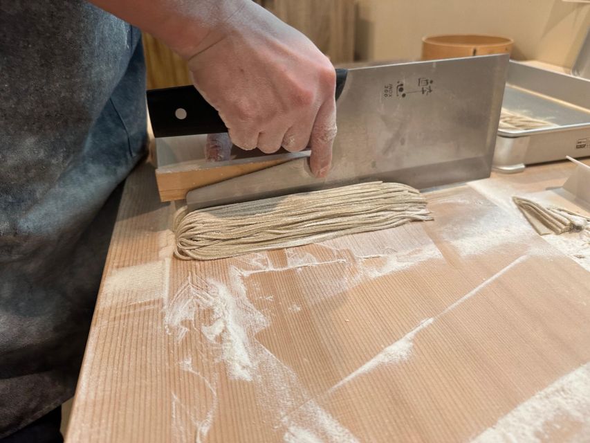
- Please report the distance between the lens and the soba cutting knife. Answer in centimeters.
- The camera is separated from the soba cutting knife by 48.7 centimetres.
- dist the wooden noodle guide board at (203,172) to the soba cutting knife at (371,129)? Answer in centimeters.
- A straight line from the wooden noodle guide board at (203,172) to the soba cutting knife at (371,129) would be 15.6 centimetres long.
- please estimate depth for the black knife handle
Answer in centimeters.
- The black knife handle appears at a camera distance of 44.1 centimetres.
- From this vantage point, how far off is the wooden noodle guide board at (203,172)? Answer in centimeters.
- The camera's distance to the wooden noodle guide board at (203,172) comes out to 47.1 centimetres.
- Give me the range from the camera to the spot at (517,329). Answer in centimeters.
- In camera coordinates, the spot at (517,329) has a depth of 38.3 centimetres.
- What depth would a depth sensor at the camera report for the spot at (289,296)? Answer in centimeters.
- Measured from the camera, the spot at (289,296) is 41.8 centimetres away.
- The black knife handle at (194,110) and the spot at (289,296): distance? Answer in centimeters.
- The estimated distance from the spot at (289,296) to the black knife handle at (194,110) is 17.0 centimetres.
